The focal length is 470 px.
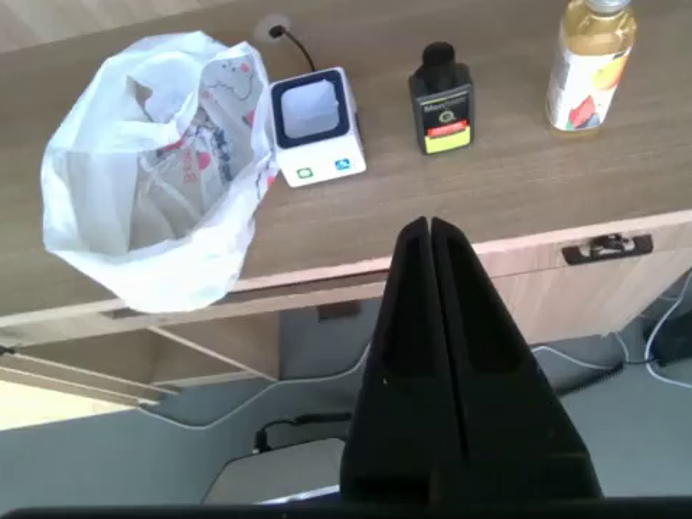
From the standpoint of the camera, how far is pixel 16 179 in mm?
717

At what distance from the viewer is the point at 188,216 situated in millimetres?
601

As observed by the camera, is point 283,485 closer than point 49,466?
Yes

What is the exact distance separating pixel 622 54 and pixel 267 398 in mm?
1101

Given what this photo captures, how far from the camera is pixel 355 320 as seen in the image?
126.7cm

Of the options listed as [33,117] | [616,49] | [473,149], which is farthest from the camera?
[33,117]

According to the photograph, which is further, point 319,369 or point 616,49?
point 319,369

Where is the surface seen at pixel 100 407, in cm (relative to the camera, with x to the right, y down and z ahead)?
(-63.1, 38.2, 127.3)

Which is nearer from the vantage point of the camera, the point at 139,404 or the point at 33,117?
the point at 33,117

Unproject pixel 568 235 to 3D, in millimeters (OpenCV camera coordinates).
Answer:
(239, -26, 485)

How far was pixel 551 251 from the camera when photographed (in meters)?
0.548

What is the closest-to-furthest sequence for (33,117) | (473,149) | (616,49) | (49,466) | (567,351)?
(616,49) < (473,149) < (33,117) < (567,351) < (49,466)

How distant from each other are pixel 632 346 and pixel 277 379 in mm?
889

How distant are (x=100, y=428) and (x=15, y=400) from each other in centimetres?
28.4

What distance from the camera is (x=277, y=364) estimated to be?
1.239 metres

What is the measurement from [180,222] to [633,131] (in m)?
0.546

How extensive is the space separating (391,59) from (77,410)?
1200 mm

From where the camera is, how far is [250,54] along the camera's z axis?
575mm

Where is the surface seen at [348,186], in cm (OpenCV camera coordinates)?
(0.4, -8.8, 56.7)

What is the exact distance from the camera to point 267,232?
1.860ft

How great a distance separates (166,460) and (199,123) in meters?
0.974

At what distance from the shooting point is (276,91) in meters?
0.562

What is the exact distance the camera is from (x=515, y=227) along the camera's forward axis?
494 mm
